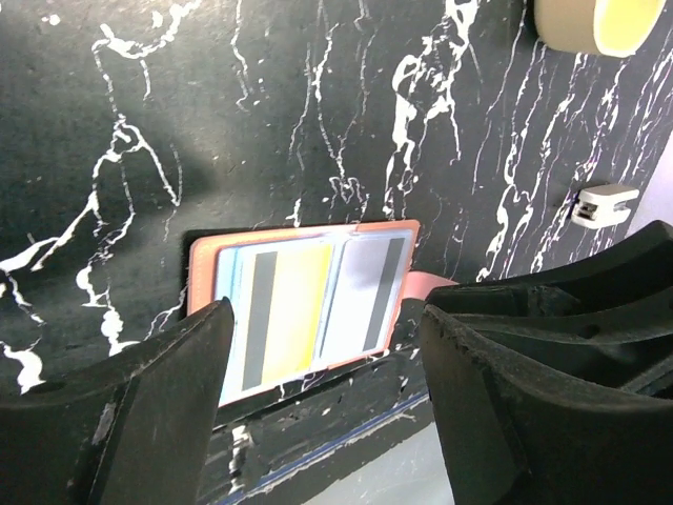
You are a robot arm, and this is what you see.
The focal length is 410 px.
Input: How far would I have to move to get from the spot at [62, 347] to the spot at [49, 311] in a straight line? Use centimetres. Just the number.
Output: 1.8
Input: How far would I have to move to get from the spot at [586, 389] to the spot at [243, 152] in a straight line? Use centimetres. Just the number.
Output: 15.7
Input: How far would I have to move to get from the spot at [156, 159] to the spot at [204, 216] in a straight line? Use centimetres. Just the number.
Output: 3.3
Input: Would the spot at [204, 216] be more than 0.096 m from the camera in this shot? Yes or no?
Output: Yes
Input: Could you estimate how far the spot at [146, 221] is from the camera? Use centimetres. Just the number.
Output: 17.1
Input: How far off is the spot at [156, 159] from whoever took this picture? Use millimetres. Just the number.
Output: 164
